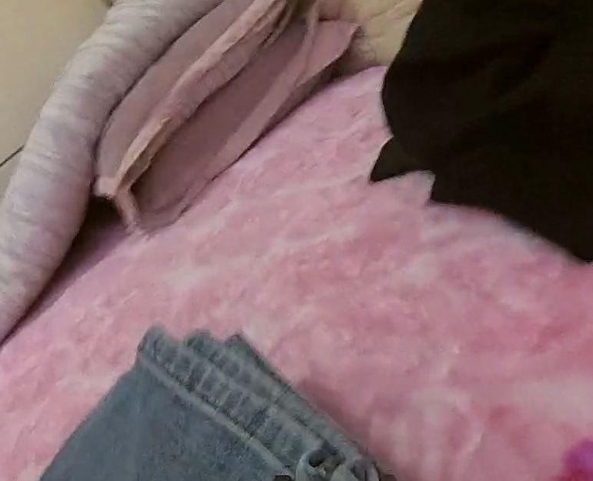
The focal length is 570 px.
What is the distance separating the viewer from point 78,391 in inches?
18.30

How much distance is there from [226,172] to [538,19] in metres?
0.545

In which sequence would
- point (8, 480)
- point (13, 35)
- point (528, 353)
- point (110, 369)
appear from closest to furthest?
point (528, 353), point (8, 480), point (110, 369), point (13, 35)

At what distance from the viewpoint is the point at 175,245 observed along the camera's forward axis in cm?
69.7

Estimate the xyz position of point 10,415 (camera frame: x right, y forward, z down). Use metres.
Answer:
(-0.279, 0.486, 0.155)

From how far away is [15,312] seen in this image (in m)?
0.744

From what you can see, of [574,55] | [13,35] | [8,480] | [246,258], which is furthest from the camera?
[13,35]

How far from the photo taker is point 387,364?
0.998 ft

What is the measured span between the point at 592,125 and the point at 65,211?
27.32 inches

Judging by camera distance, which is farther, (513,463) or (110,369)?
(110,369)

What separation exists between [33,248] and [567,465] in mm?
745

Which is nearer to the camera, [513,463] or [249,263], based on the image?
[513,463]

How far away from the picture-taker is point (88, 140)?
2.575 ft

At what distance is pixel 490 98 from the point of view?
0.343 metres

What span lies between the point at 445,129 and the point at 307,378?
17.8 centimetres

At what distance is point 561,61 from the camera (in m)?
0.322

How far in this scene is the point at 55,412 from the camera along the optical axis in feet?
1.472

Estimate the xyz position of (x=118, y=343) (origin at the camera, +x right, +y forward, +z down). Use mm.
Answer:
(-167, 515, 92)

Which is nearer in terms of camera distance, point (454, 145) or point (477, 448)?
point (477, 448)

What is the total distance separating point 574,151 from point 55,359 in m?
0.510

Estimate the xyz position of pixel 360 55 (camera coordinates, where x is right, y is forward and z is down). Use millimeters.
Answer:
(89, 823, -279)

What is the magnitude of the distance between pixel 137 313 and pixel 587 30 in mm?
468

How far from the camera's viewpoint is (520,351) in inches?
10.35
